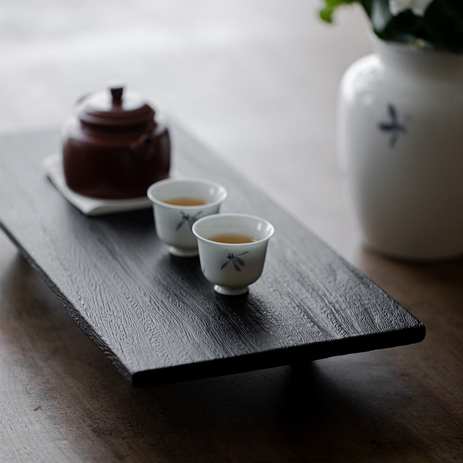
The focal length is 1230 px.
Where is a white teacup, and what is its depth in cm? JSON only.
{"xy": [232, 255], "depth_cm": 93.7}
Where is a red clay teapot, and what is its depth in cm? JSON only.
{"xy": [114, 146], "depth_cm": 109.0}
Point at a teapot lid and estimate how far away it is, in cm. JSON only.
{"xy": [114, 107], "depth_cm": 110.2}
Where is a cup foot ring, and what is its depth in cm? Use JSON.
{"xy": [231, 290], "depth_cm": 95.7}
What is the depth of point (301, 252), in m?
1.033
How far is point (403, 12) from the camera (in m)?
1.111
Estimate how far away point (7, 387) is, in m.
0.970
